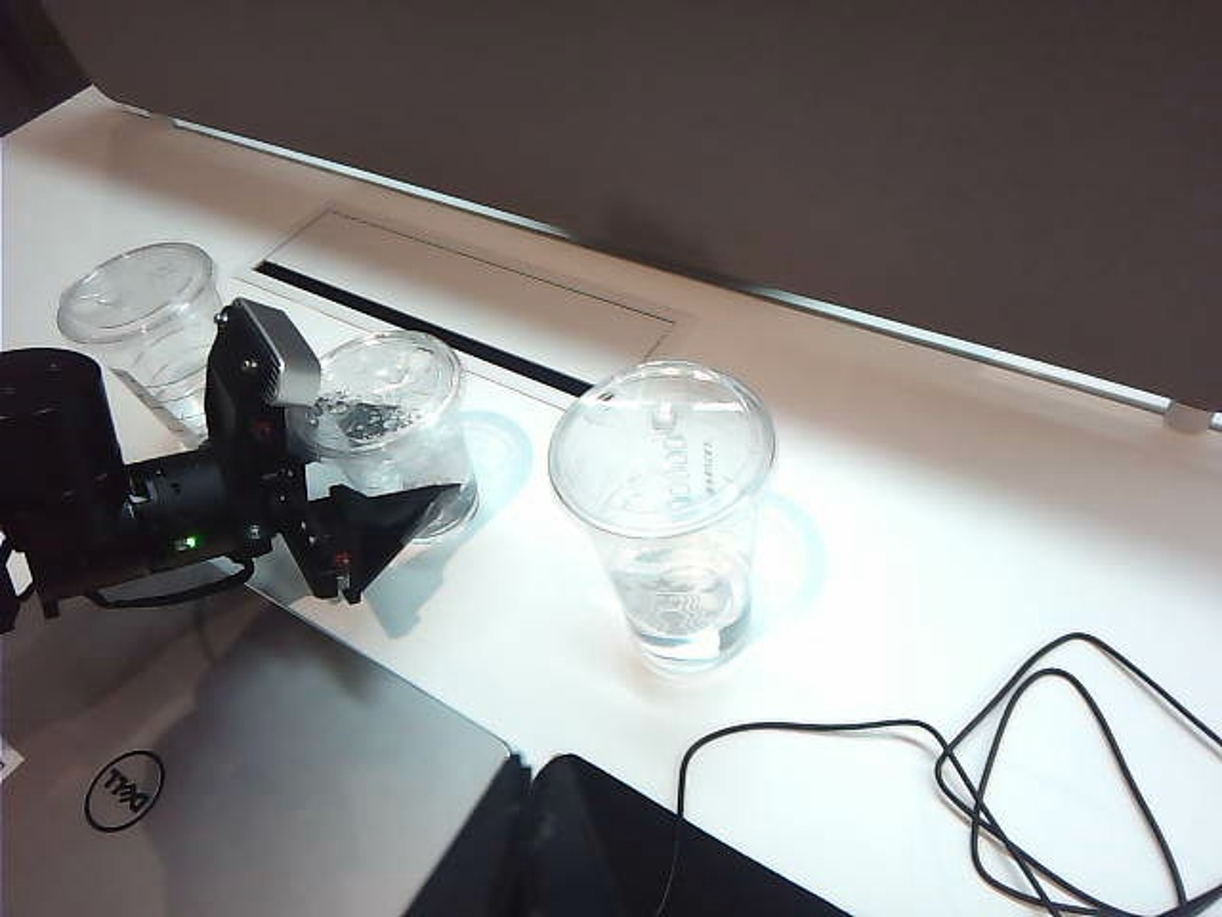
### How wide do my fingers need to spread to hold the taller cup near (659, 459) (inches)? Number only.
3.1

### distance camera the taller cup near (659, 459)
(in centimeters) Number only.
35.9

